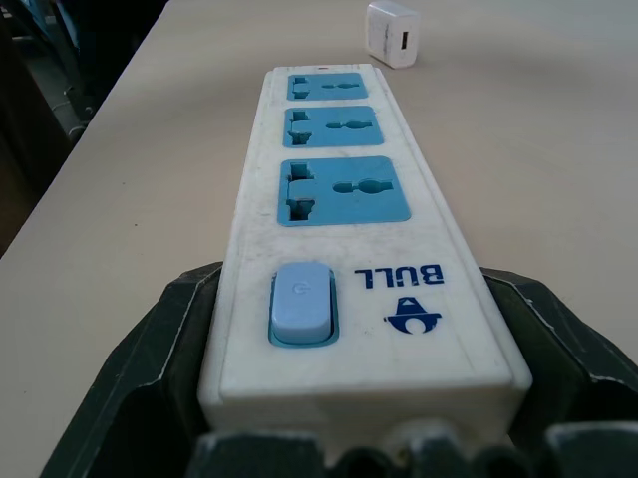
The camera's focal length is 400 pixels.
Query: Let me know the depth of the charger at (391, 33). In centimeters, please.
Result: approx. 26.6 cm
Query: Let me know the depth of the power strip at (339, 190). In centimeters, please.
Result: approx. 10.8 cm
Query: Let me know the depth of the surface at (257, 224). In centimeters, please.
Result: approx. 9.1 cm
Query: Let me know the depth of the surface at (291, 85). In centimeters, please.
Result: approx. 16.4 cm
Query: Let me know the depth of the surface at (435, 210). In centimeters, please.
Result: approx. 9.4 cm
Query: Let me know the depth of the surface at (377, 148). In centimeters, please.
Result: approx. 12.0 cm
